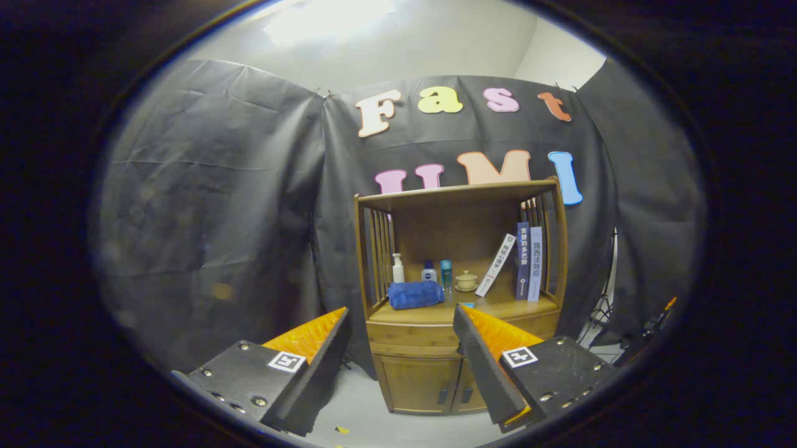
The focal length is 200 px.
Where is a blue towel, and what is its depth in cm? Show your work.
Pixel: (416, 294)
Edges: (388, 296), (443, 294)
Size in the image = √((443 - 388)² + (296 - 294)²) = 55 px
Real size ≈ 17.3 cm
Distance from the camera = focal length × real size / size in the image = 200 × 17.3 / 55 = 62.9 cm
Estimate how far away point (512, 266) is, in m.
0.75
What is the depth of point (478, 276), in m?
0.80
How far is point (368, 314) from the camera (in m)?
0.54
